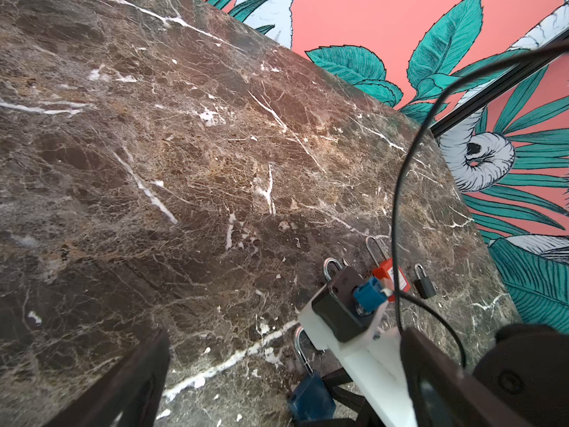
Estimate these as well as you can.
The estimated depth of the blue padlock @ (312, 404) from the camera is 216 millimeters.
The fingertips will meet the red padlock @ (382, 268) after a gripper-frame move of 141 millimeters to the right, 140 millimeters down and 199 millimeters forward.
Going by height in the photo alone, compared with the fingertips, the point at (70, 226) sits higher.
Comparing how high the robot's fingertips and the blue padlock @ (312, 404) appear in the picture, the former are higher.
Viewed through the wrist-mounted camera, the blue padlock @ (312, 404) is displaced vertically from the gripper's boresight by 160 millimeters down.
